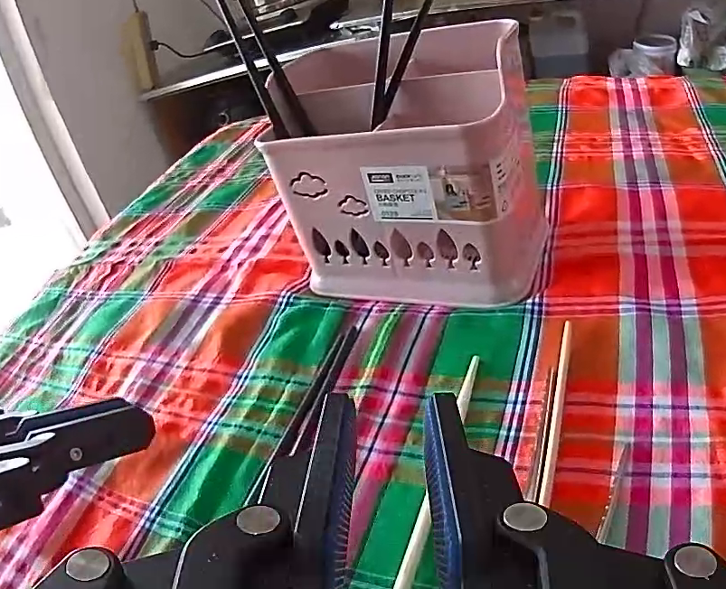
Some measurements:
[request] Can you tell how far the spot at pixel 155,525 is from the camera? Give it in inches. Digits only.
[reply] 9.7
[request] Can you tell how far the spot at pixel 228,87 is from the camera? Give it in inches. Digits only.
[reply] 59.3
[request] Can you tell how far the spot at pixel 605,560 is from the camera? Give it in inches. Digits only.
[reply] 2.8
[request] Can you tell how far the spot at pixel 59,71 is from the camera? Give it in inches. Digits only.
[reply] 47.8
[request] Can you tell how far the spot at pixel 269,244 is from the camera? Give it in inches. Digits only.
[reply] 17.0
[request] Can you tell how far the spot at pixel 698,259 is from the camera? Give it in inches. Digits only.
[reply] 11.1
